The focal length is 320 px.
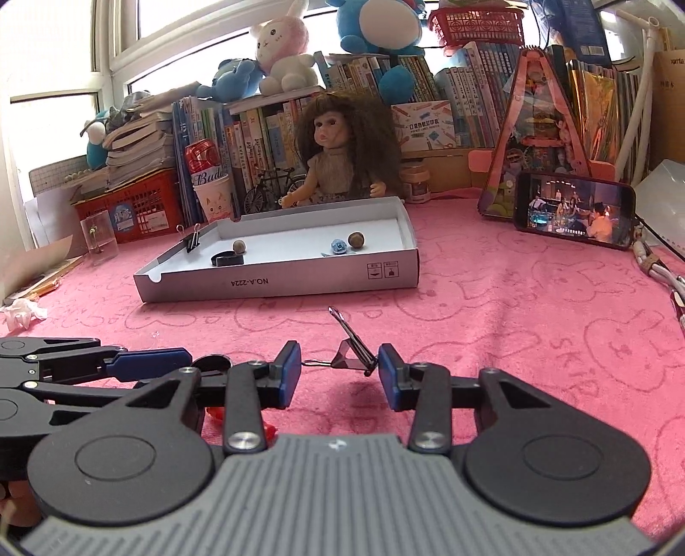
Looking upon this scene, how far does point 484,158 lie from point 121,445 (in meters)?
0.51

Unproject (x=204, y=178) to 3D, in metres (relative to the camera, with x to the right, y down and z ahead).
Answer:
(-0.264, -0.186, 0.571)

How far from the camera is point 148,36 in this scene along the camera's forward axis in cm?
66.4

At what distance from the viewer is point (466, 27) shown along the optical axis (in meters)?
0.48

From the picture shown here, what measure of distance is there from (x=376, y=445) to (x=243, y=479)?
2.6 cm

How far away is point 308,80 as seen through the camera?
23.60 inches

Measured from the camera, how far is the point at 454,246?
1.138 feet

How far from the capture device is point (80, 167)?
2.225 feet

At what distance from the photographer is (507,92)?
0.52 metres

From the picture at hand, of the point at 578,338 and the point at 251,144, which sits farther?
the point at 251,144

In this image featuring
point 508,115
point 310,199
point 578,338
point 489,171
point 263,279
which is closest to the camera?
point 578,338

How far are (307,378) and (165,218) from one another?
64.2 cm

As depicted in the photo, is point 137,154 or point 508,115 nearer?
point 508,115

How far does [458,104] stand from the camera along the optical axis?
1.748ft

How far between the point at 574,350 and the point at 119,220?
0.92 meters

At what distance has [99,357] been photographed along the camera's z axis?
0.14 meters

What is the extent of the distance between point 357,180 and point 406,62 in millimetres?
299

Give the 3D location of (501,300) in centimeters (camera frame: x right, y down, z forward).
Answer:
(13.1, 2.3, 23.3)

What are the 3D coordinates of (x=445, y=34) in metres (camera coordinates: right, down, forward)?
(0.227, -0.506, 0.511)

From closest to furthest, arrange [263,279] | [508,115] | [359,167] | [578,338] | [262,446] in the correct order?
[262,446] → [578,338] → [263,279] → [508,115] → [359,167]

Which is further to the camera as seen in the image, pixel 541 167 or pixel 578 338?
pixel 541 167

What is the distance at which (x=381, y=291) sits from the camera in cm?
27.7

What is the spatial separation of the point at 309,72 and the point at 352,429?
27.33 inches
